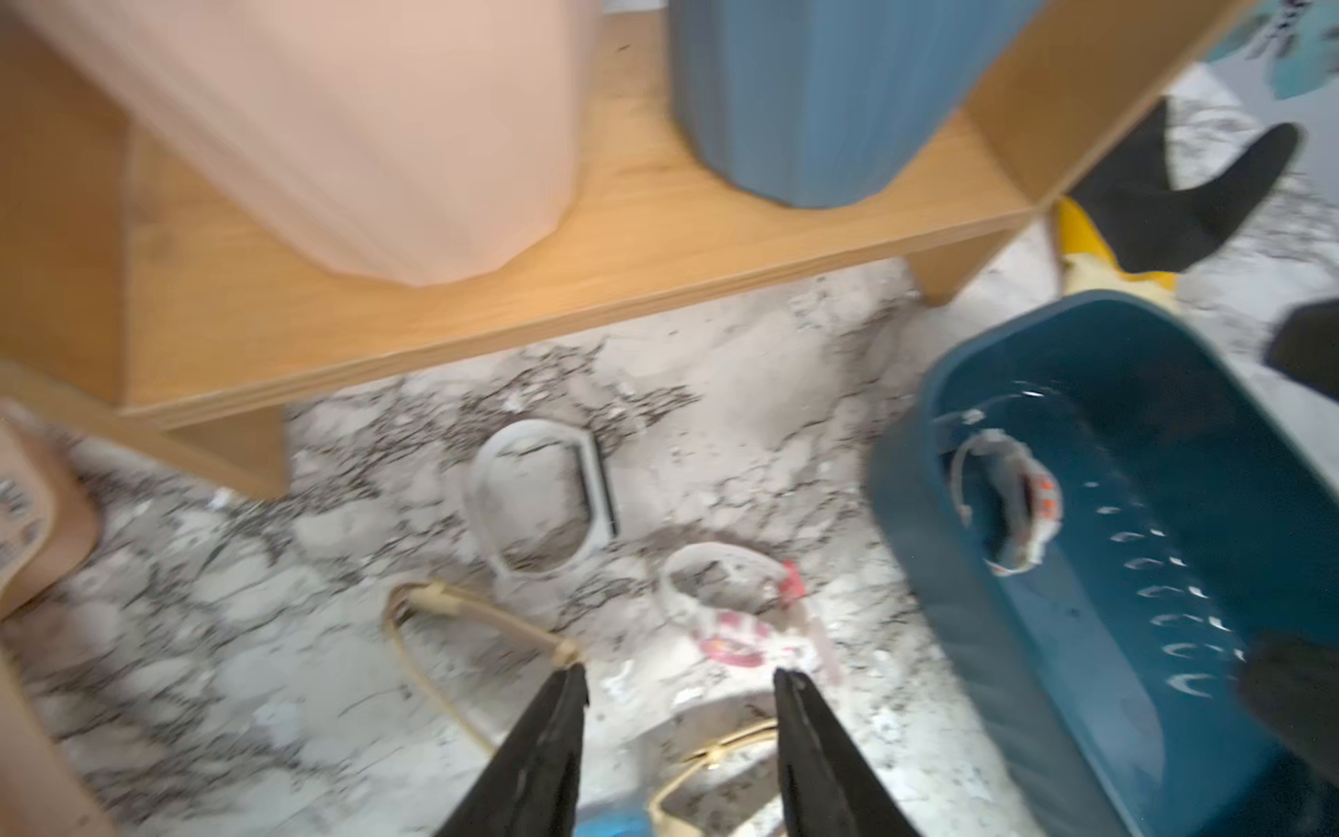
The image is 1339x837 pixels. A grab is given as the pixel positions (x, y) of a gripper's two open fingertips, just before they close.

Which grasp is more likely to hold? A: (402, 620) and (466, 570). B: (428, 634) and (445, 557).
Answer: B

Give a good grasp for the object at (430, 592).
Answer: [[425, 635], [444, 557]]

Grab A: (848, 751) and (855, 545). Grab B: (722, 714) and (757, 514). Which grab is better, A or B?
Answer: B

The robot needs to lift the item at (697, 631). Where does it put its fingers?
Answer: [[748, 698], [749, 523]]

